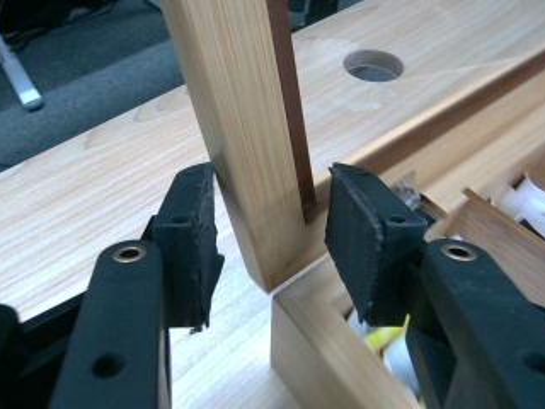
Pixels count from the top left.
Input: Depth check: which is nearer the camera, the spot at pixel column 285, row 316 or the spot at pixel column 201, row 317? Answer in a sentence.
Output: That would be the spot at pixel column 201, row 317.
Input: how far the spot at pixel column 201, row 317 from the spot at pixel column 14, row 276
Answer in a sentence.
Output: My estimate is 16.5cm.
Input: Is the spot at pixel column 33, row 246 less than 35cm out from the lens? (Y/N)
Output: Y
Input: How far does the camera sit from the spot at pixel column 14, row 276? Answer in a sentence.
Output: It's about 19.3cm away.
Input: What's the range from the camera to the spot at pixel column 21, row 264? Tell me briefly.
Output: 19.7cm.
